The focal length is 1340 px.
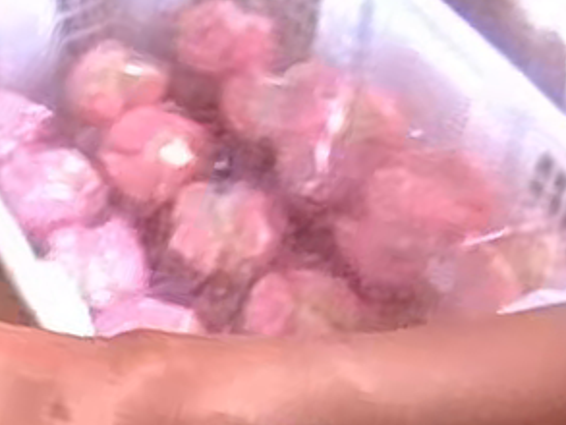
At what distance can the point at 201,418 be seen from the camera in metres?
0.335

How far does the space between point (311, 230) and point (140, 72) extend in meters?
0.194

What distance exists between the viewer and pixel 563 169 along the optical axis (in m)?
0.872

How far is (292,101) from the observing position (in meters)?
0.999

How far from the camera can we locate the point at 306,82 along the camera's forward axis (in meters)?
0.998

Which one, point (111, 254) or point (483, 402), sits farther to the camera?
point (111, 254)

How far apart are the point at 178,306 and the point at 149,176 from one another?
124 millimetres

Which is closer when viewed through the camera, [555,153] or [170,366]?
[170,366]

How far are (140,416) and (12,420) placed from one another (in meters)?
0.033

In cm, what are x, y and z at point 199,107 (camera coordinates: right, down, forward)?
(-6.4, -8.1, 103.1)

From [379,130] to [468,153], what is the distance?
60mm

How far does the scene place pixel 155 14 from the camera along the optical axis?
1066 mm

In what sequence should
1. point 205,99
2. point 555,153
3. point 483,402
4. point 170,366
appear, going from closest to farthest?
point 170,366 → point 483,402 → point 555,153 → point 205,99

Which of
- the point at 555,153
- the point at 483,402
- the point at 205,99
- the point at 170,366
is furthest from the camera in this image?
the point at 205,99

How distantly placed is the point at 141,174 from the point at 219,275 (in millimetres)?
104

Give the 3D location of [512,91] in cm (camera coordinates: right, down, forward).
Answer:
(14.9, -7.9, 88.4)

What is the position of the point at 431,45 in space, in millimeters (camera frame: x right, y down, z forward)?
(99, -112, 908)

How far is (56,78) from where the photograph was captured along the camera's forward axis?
103.5 cm

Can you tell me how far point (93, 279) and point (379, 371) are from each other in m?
0.523

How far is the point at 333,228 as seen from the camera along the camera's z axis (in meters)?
0.946

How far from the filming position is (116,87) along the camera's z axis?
1.023 metres

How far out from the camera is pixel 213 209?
0.953m
